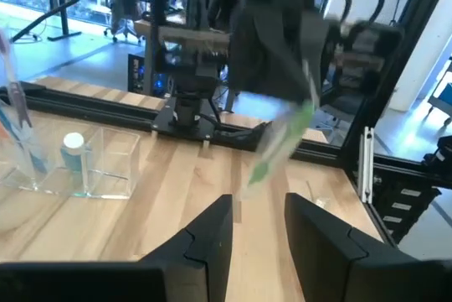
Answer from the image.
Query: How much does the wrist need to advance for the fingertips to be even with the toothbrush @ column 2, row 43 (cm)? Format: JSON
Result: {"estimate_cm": 23.2}
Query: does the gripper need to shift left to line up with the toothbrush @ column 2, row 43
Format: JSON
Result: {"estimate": true}
